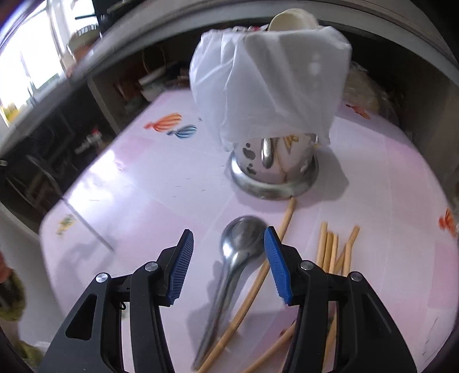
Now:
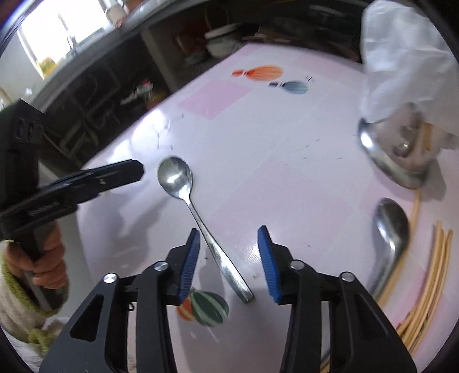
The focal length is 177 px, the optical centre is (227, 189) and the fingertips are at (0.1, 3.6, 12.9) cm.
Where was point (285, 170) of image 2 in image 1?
[159, 208]
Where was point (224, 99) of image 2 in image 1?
[134, 154]
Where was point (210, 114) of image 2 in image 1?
[124, 167]
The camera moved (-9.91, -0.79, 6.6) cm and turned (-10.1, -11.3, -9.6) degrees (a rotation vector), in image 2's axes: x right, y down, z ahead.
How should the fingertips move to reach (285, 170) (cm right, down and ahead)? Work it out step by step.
Same point in image 1: (159, 208)
Lens distortion: too large to triangulate
Estimated depth ≈ 16.4 cm
Right of the camera ≈ 5.6 cm
Down from the camera ≈ -1.8 cm
From the fingertips = (right, down, depth) - fingertips = (5.6, -1.8, 16.4) - (0.1, 3.6, 12.9) = (5.5, -5.4, 3.5) cm
Would the fingertips close on that exact spot? no
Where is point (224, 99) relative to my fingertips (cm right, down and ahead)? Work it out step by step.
Same point in image 1: (134, 154)
Lens distortion: too large to triangulate
Estimated depth ≈ 24.9 cm
Right of the camera ≈ -0.4 cm
Down from the camera ≈ -14.0 cm
From the fingertips = (right, down, depth) - fingertips = (-0.4, -14.0, 24.9) - (0.1, 3.6, 12.9) = (-0.5, -17.6, 12.0) cm
Would the fingertips close on that exact spot? no
